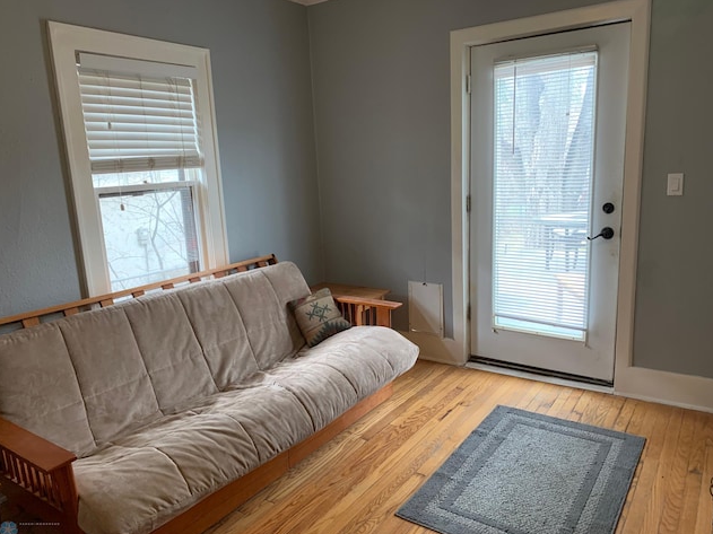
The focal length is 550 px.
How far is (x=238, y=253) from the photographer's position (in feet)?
11.2

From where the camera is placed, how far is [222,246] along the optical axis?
10.7 feet

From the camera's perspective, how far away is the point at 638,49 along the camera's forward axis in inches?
107

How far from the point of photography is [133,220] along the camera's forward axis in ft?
9.33

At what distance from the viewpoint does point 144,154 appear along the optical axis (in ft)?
9.34

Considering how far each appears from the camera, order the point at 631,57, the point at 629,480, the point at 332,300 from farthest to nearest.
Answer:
the point at 332,300, the point at 631,57, the point at 629,480

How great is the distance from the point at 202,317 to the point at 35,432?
89cm

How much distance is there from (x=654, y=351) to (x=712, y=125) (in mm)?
1174

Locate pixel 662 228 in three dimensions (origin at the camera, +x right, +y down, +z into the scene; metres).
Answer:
(1.56, -0.20, 2.82)

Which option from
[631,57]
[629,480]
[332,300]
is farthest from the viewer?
[332,300]

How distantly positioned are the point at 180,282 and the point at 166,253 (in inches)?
6.9

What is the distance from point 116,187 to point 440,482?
81.4 inches

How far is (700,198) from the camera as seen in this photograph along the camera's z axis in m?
2.71

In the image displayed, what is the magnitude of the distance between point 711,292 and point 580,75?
51.3 inches

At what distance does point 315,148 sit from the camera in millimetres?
3980

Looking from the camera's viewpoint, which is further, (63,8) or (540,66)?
(540,66)

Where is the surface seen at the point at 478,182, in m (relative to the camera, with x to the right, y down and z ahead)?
(0.75, -0.52, 3.41)

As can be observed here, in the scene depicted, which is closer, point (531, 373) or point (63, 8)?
point (63, 8)

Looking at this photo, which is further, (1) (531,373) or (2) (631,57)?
(1) (531,373)

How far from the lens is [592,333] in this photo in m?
3.17

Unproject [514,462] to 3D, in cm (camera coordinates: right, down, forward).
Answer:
(71, 88, 249)

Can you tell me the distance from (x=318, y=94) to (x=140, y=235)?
1691 millimetres

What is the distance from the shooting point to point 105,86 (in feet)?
8.67
